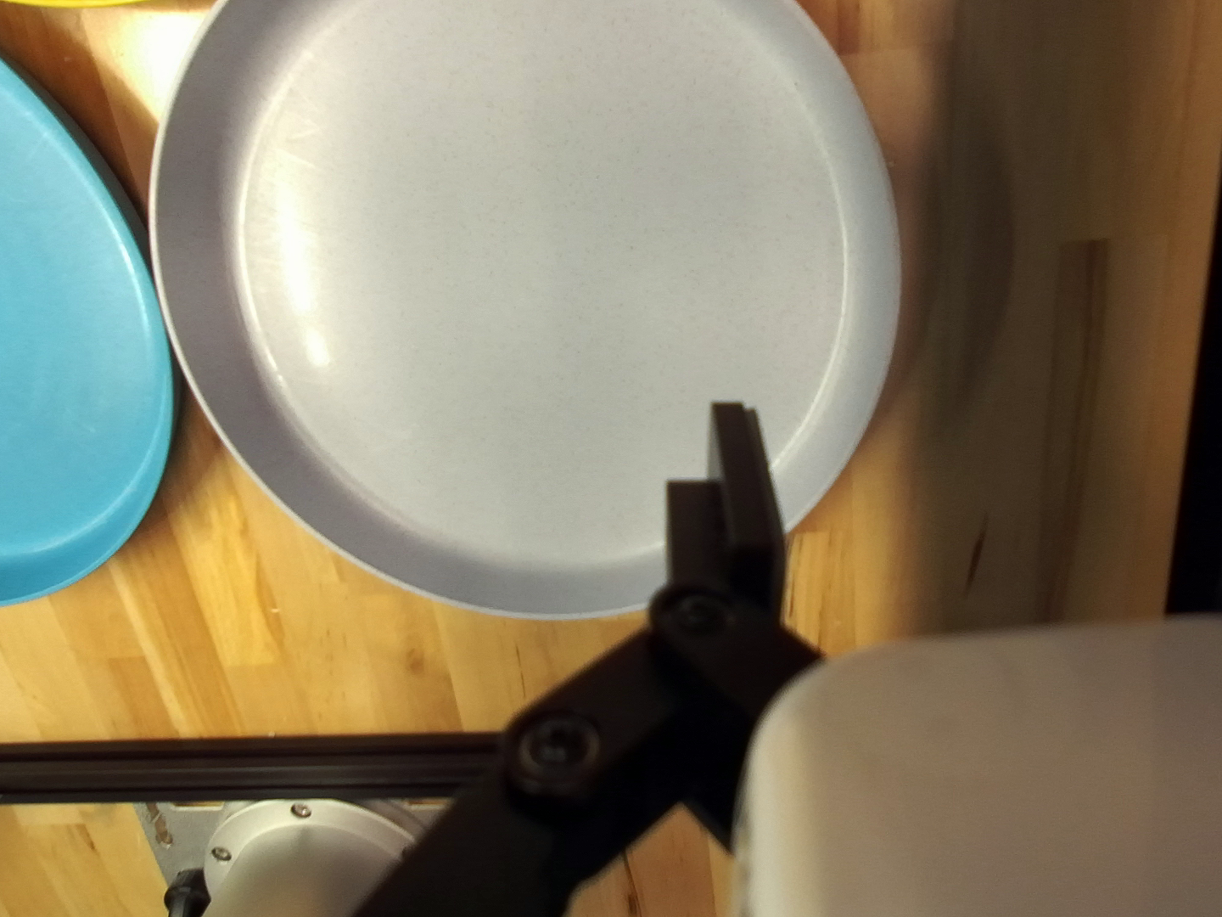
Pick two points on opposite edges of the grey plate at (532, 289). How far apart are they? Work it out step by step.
True size ~ 25.0 cm
Opposite edges: (165, 309), (898, 309)
Size in the image = 898 - 165 = 733 px
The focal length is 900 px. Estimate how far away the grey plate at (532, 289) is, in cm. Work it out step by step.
Distance from the camera = focal length * true size / size in the image = 900 * 25.0 / 733 = 30.7 cm
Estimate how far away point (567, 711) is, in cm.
9.7
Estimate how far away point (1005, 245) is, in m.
0.30
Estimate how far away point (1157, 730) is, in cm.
6.9
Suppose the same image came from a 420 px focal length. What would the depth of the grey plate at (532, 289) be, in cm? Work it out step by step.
Distance from the camera = focal length * true size / size in the image = 420 * 25.0 / 733 = 14.3 cm
